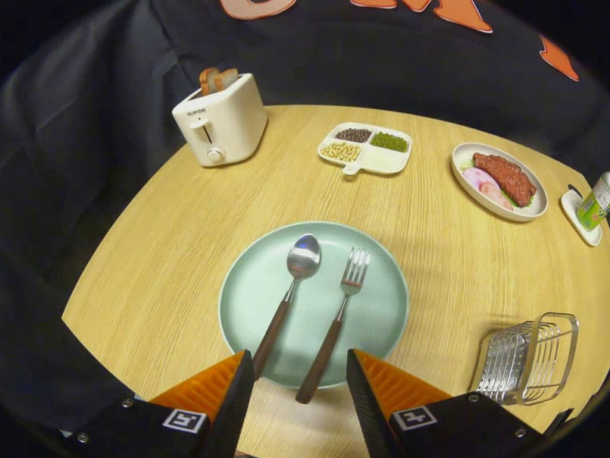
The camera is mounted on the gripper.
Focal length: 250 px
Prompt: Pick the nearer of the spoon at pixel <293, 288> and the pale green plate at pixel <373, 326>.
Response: The pale green plate sits closer.

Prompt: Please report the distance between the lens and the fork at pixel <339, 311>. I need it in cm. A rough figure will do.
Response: Maybe 26 cm.

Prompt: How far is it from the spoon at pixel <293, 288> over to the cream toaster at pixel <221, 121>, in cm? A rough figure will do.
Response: About 34 cm.

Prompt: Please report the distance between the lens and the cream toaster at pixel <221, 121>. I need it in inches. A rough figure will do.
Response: I'd estimate 15 in.

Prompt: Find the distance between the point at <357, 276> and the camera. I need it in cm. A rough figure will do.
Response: 28 cm from the camera.

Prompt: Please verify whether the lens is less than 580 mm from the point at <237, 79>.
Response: yes

